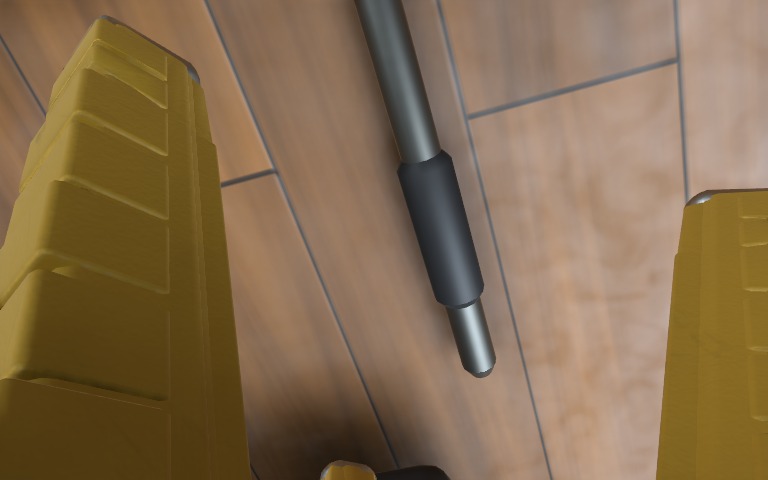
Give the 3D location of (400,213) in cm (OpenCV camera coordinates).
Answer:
(0.7, -1.1, 25.1)

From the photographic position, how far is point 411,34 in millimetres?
216

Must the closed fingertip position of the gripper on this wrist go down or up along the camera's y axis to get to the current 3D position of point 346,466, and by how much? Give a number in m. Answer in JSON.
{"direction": "down", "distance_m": 0.051}

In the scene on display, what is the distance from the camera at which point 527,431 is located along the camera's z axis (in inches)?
12.26

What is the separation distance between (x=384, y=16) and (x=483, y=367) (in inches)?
6.08

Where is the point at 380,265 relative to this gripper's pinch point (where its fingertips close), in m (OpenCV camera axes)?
(-0.007, 0.002, 0.129)

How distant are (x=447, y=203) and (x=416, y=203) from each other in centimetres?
1.2

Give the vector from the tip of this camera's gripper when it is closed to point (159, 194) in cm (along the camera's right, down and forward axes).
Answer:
(-3.4, -1.6, -6.0)

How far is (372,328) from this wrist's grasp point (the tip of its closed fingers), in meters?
0.15

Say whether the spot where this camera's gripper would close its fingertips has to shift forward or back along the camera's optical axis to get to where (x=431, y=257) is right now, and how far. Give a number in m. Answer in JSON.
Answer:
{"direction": "forward", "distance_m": 0.102}

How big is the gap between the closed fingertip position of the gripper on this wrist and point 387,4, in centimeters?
10.7

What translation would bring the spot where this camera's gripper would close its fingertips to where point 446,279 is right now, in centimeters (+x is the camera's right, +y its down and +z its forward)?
(2.0, 0.6, 10.5)

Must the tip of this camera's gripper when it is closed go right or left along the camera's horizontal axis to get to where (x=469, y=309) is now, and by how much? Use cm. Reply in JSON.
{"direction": "right", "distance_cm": 3.1}

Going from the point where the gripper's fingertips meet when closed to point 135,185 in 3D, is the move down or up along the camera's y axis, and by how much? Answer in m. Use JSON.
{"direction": "up", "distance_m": 0.017}

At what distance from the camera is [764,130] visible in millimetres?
229

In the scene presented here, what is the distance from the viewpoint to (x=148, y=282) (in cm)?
6.4

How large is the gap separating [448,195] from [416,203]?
0.01 metres

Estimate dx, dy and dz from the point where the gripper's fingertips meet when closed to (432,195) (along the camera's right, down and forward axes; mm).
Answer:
(13, -27, 88)

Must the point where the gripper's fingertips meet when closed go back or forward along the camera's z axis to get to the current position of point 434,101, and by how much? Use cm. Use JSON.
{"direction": "forward", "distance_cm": 9.2}

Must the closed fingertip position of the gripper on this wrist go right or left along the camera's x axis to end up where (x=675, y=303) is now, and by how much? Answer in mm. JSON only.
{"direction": "right", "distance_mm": 41}
